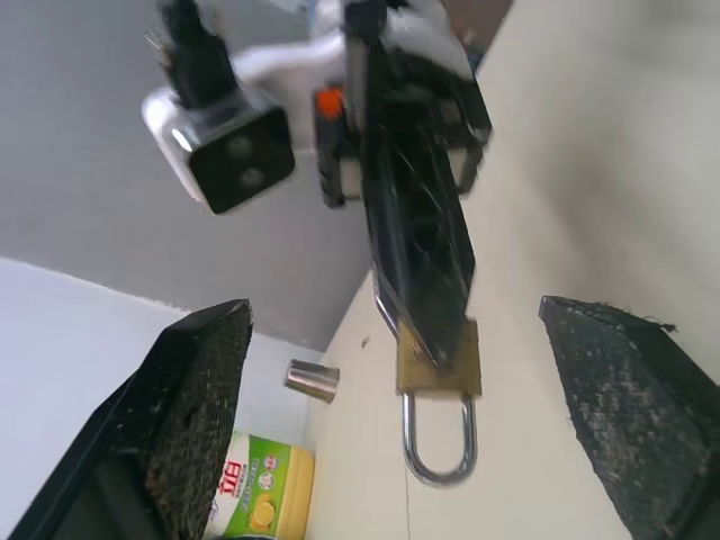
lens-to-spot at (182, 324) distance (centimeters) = 8.0
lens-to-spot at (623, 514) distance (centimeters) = 7.2
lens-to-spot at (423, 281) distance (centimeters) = 11.6
